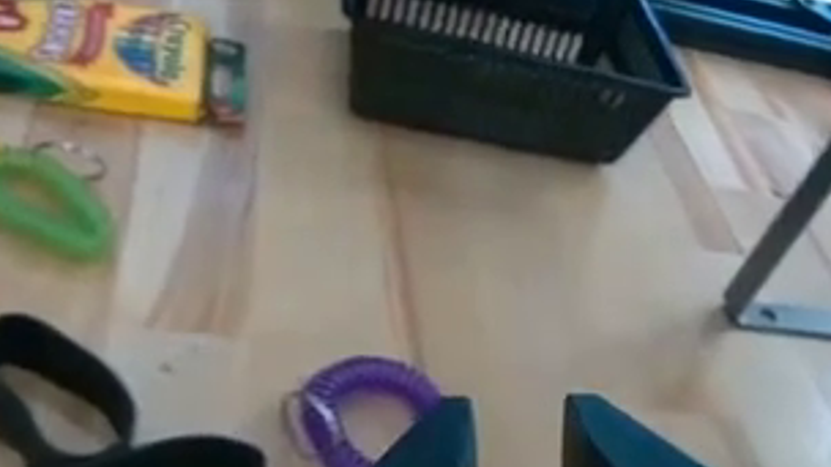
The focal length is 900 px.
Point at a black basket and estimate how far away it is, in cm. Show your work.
Location: (515, 55)
Endpoints: (349, 16), (684, 83)
Span in pixels = sqrt((684 - 349)^2 + (83 - 16)^2) = 342 px
True span: about 15.1 cm
Depth = focal length * true span / span in pixels = 900 * 15.1 / 342 = 39.7 cm
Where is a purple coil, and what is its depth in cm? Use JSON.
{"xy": [367, 372], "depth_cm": 28.0}
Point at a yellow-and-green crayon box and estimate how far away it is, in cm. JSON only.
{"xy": [47, 45], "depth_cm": 35.2}
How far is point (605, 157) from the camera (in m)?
0.42
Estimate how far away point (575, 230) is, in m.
0.38
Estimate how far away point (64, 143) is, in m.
0.33
